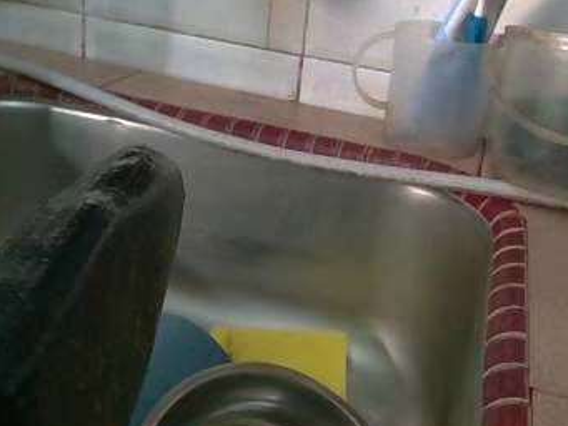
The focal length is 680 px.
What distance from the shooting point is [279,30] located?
50.7cm

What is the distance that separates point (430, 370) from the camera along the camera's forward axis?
41.3 centimetres

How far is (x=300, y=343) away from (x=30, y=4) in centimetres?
35.9

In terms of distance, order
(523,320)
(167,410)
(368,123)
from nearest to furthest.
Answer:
(523,320) < (167,410) < (368,123)

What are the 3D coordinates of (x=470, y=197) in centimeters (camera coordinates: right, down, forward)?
(11.3, -1.0, 40.1)

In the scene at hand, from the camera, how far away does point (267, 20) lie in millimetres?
507

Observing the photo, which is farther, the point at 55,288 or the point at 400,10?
the point at 400,10

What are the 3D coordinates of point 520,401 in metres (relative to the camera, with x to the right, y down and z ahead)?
(0.085, 0.067, 0.241)

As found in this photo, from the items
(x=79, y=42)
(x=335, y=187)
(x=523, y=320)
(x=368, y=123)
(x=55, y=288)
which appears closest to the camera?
(x=55, y=288)

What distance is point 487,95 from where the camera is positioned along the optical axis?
0.421 m

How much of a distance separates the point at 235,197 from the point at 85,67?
0.182m

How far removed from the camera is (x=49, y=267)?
6.8 centimetres

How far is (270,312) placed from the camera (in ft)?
1.614

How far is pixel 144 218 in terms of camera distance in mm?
85

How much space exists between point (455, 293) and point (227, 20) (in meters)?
0.275

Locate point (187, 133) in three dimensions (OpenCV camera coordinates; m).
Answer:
(-0.065, -0.054, 0.458)

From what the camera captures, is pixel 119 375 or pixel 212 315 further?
pixel 212 315

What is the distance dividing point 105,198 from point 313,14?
44.0 cm

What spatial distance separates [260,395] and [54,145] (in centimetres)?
24.7

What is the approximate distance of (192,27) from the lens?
1.734ft

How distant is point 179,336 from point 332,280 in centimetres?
12.2

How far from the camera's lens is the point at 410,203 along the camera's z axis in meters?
0.421

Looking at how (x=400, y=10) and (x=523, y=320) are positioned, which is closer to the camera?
(x=523, y=320)
